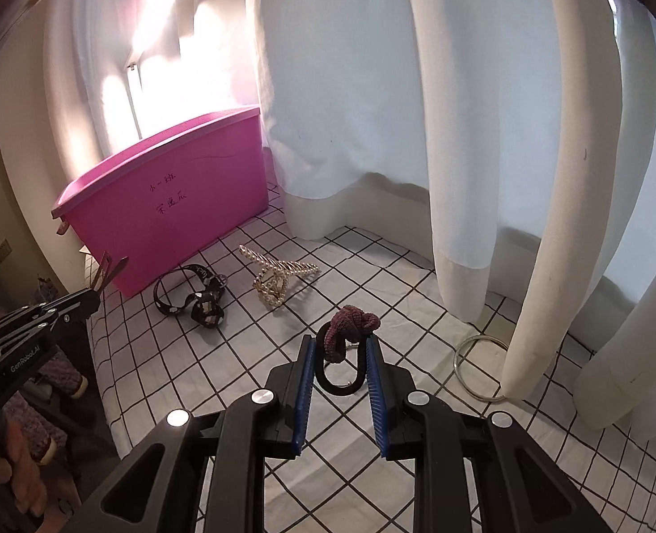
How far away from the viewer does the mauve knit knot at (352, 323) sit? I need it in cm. 12.4 centimeters or so.
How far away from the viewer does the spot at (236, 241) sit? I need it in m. About 0.417 meters from the camera.
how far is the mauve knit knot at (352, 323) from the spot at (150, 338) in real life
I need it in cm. 29.2 centimeters or so.
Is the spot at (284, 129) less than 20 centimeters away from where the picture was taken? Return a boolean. False
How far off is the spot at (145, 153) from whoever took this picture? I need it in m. Around 0.259 meters.
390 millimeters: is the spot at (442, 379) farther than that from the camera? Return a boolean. False
